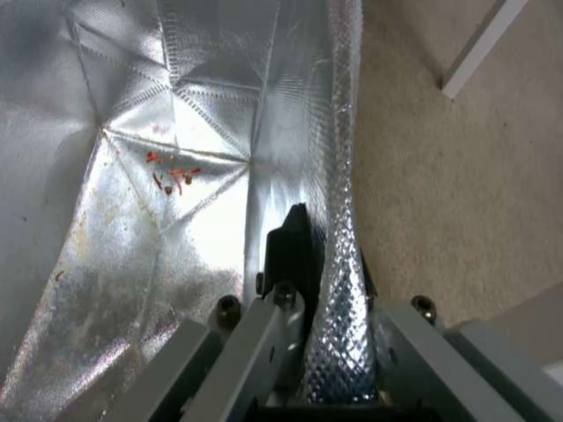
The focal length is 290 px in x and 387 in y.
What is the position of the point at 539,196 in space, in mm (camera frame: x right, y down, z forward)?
(465, -23, 507)

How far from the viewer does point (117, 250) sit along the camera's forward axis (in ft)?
0.949

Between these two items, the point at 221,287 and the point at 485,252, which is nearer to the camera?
the point at 221,287

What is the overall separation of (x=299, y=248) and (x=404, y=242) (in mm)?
308

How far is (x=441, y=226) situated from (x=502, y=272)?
0.097 metres

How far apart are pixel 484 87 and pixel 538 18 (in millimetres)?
585

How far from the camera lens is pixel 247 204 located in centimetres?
33.6

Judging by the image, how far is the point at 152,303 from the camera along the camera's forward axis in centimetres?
27.9

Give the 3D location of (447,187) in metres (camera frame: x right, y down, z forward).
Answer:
(0.263, -0.030, 0.449)

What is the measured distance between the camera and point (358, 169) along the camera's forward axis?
415 mm

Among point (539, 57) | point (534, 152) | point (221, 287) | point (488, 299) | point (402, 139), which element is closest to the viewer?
point (221, 287)

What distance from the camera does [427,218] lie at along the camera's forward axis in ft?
1.338

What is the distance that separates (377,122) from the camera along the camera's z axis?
0.477 meters

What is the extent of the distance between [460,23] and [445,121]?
0.384m

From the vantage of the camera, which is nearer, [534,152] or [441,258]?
[441,258]

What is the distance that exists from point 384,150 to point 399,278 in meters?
0.168

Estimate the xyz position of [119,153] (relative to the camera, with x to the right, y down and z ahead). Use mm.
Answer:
(-188, -51, 324)

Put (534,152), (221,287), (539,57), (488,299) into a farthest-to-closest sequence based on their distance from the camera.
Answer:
(539,57) > (534,152) > (488,299) > (221,287)

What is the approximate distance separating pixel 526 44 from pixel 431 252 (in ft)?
2.609

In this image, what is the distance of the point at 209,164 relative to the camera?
0.347 m

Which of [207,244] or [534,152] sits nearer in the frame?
[207,244]

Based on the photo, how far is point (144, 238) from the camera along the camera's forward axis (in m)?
0.299

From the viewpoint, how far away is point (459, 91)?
596 mm
